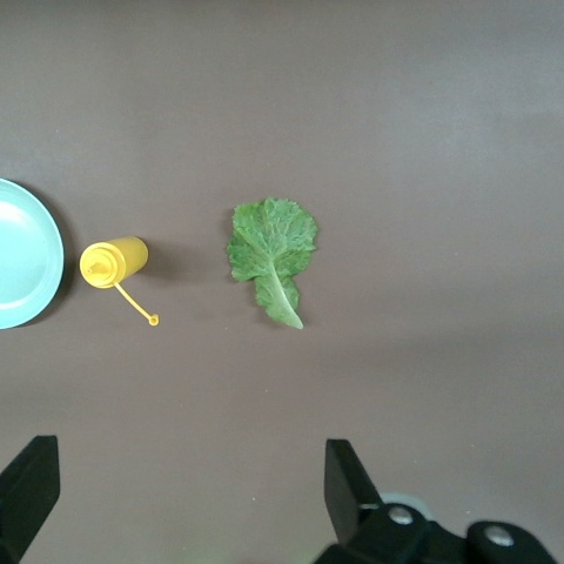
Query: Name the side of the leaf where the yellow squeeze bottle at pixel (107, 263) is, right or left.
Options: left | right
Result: left
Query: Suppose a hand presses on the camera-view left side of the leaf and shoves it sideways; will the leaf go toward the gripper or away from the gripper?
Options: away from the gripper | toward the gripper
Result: away from the gripper
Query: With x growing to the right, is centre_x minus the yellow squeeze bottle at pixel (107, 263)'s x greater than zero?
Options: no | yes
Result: yes
